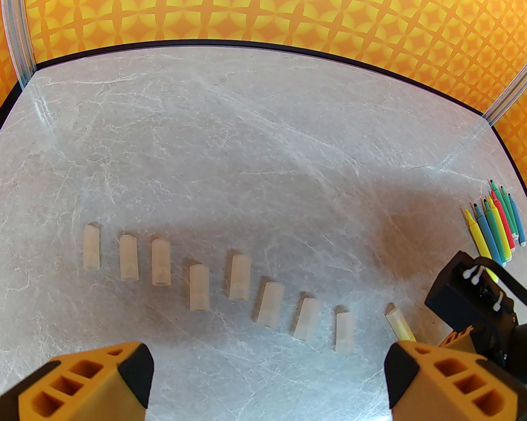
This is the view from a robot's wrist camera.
Splitting the photo down the middle, which half would be safe to throw away if the blue pen at (482,221) is needed, left or right?
A) left
B) right
-> A
Is a leftward sweep from the image centre the one that risks meeting the yellow highlighter at (483,250)?
A) no
B) yes
-> A
